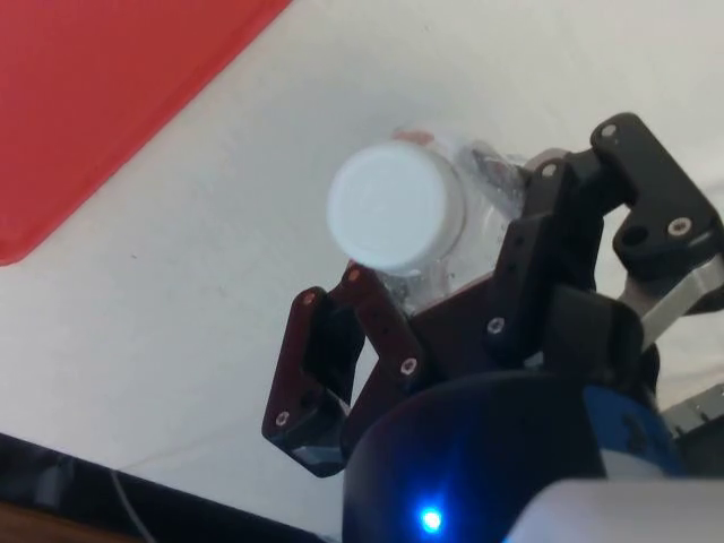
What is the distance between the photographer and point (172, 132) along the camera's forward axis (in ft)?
1.650

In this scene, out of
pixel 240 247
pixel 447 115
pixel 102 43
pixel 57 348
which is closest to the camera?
pixel 102 43

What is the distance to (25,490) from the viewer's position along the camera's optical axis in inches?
35.48

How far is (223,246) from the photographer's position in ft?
1.935

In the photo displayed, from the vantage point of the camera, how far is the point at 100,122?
1.590 feet

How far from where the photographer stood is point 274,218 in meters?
0.578

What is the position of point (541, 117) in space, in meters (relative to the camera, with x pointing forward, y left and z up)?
(0.552, -0.142, 0.133)

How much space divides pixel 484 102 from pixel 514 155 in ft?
0.206

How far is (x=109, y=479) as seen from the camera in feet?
2.885

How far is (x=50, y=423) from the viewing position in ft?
2.370

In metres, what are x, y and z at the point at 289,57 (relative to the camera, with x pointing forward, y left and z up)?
(0.477, 0.052, 0.157)

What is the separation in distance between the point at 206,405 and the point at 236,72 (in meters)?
0.398

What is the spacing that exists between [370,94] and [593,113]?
0.187 meters

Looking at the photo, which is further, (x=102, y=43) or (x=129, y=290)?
(x=129, y=290)

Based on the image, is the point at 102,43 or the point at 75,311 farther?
the point at 75,311

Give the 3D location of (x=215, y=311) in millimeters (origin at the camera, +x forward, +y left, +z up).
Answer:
(646, 139, -26)

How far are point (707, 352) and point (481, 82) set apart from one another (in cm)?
53.9

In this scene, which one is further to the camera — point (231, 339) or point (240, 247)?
point (231, 339)

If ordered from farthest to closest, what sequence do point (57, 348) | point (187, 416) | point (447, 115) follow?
1. point (187, 416)
2. point (57, 348)
3. point (447, 115)

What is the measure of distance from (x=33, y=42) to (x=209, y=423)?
460 mm

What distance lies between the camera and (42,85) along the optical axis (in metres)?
0.459

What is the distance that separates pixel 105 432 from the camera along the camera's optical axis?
2.464 ft

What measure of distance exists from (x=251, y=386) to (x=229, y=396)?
0.029 metres
